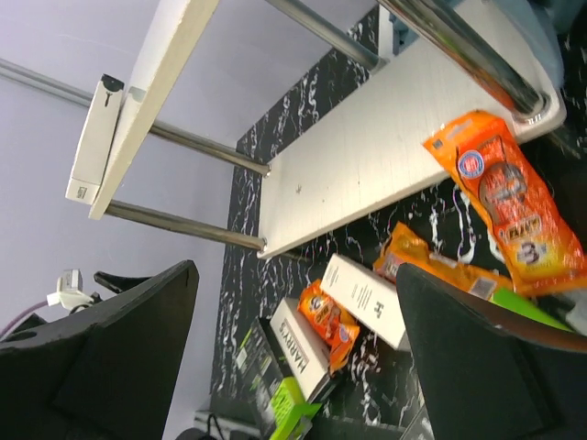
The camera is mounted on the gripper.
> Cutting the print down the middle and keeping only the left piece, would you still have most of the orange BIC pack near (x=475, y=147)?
no
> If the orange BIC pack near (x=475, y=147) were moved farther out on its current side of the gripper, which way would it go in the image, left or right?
right
